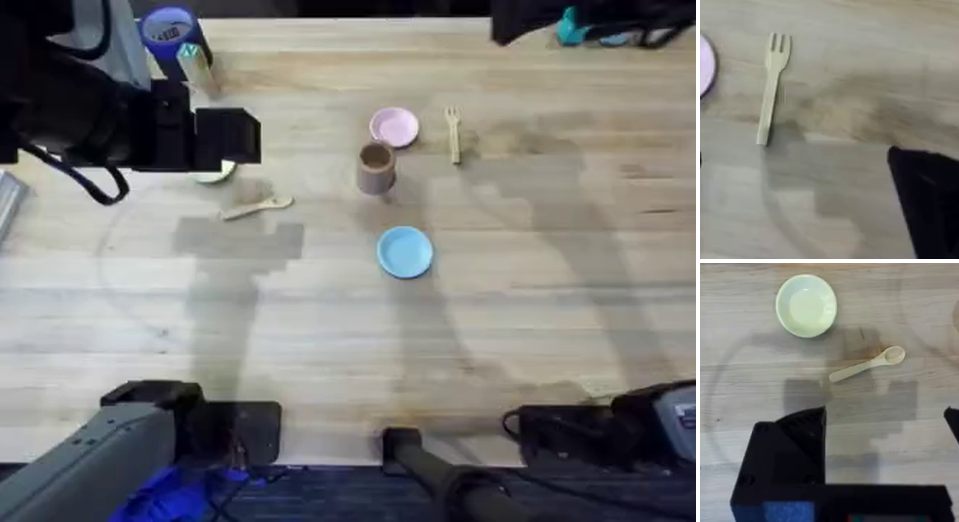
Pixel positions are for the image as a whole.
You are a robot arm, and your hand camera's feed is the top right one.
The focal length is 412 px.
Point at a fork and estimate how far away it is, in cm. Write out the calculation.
Pixel: (772, 87)
Edge pixels: (759, 144), (782, 34)
Size in pixels = sqrt((782 - 759)**2 + (144 - 34)**2) = 112 px
Actual size ~ 11.3 cm
Depth = focal length * actual size / size in pixels = 412 * 11.3 / 112 = 41.6 cm
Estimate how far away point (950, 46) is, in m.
0.399
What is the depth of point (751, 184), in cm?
41.4
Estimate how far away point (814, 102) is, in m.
0.410
